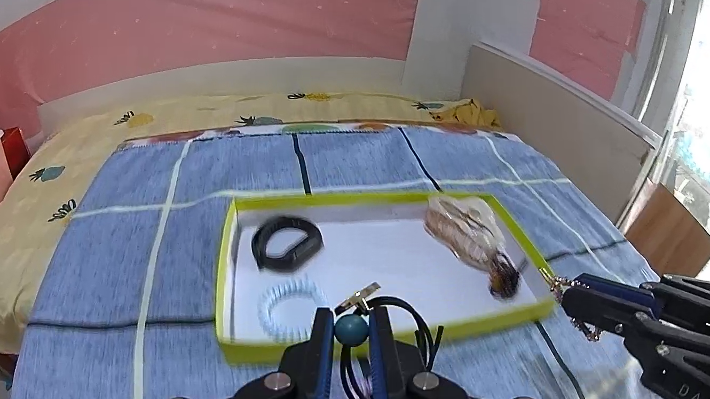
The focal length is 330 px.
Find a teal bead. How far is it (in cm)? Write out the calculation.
Position in the image: (352, 331)
Edges: (351, 313), (351, 346)
Apparent size = 346 − 313 = 33 px
Physical size ≈ 1.2 cm
Depth = focal length × physical size ÷ apparent size = 330 × 1.2 ÷ 33 = 12.0 cm
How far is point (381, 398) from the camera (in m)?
0.08
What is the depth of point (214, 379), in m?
0.19
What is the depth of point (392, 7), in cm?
111.0
